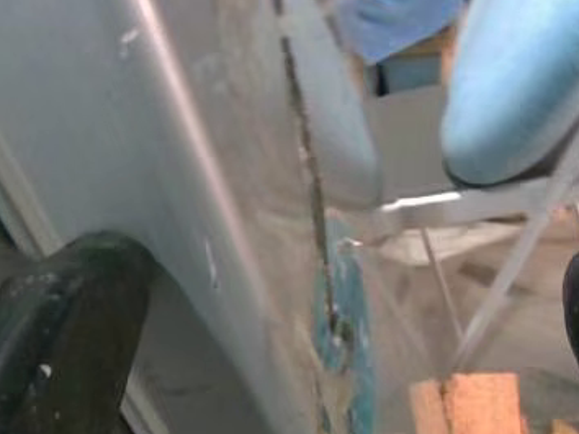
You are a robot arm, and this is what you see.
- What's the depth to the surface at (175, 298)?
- Its depth is about 9.8 cm.
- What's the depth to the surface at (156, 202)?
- Its depth is about 9.3 cm.
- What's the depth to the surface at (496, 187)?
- Its depth is about 79.3 cm.
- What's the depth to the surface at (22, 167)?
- Its depth is about 9.2 cm.
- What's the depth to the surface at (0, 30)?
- Its depth is about 8.5 cm.
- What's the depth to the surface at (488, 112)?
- Its depth is about 75.0 cm.
